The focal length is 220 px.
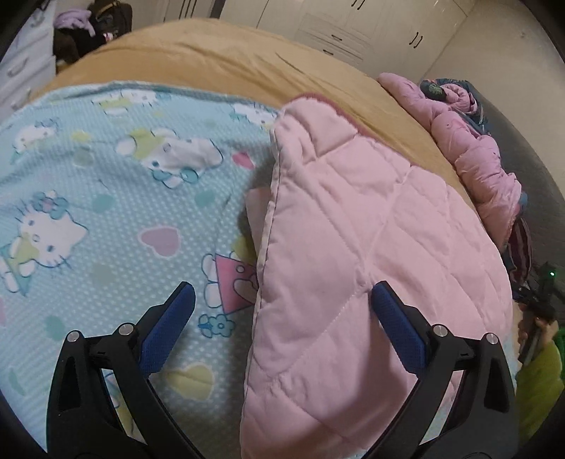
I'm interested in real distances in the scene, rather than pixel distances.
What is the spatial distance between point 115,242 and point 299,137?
0.17m

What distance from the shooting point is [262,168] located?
0.803 ft

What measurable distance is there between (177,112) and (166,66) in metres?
0.21

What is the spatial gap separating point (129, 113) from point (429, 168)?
75.8 cm

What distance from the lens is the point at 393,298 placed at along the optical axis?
0.319 feet

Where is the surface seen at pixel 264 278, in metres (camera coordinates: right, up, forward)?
(-0.009, -0.027, 0.109)

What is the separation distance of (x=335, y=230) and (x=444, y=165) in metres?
0.93

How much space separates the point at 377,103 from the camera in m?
0.74

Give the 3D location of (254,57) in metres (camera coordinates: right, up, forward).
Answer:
(-0.082, 0.498, 0.502)

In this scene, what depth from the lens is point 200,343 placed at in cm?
13.4

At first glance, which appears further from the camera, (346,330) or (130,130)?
(130,130)

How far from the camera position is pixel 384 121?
1.981 feet

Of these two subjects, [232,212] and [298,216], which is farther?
[232,212]

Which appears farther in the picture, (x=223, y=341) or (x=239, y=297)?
(x=239, y=297)

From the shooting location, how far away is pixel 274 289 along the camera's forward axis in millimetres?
106

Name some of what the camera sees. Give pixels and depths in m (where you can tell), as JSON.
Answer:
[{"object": "grey headboard", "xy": [522, 148]}, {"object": "tan bed cover", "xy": [229, 59], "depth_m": 0.418}]

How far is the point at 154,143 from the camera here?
7.82 inches

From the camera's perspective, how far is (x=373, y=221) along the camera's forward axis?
0.495 ft
